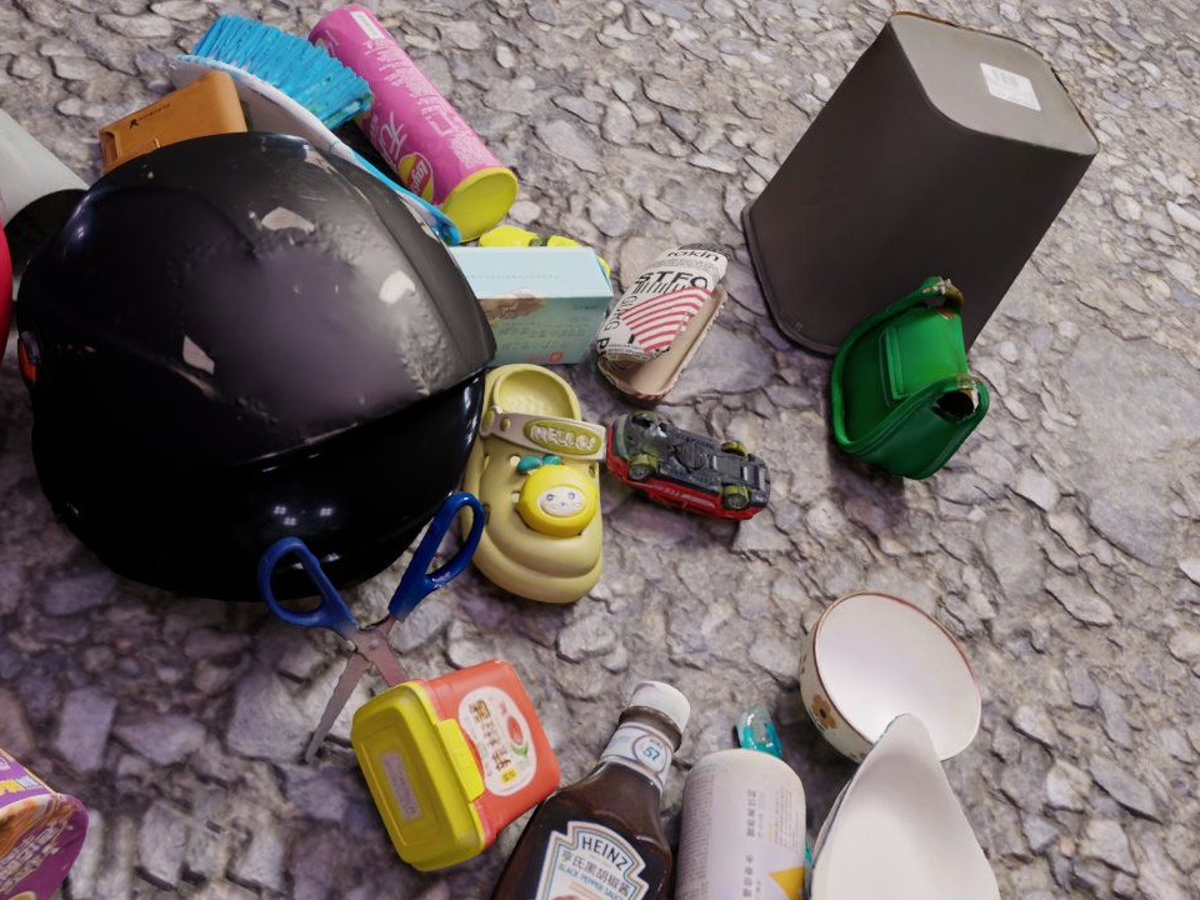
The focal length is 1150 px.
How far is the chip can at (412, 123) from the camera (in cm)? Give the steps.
Edges: (319, 21), (498, 223)
Physical size across the line of sight ≈ 21.4 cm
Size in pixels = sqrt((498 - 319)^2 + (223 - 21)^2) = 270 px
Depth = focal length * physical size / size in pixels = 1150 * 21.4 / 270 = 91.1 cm
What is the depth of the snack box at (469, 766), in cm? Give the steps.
Edges: (401, 682), (476, 856)
Physical size across the line of sight ≈ 9.9 cm
Size in pixels = sqrt((476 - 401)^2 + (856 - 682)^2) = 189 px
Depth = focal length * physical size / size in pixels = 1150 * 9.9 / 189 = 60.2 cm
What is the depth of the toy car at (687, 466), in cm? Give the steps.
Edges: (606, 440), (769, 498)
Physical size across the line of sight ≈ 11.9 cm
Size in pixels = sqrt((769 - 606)^2 + (498 - 440)^2) = 173 px
Depth = focal length * physical size / size in pixels = 1150 * 11.9 / 173 = 79.1 cm
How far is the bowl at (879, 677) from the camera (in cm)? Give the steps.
Edges: (799, 684), (977, 684)
Physical size across the line of sight ≈ 11.1 cm
Size in pixels = 977 - 799 = 178 px
Depth = focal length * physical size / size in pixels = 1150 * 11.1 / 178 = 71.7 cm
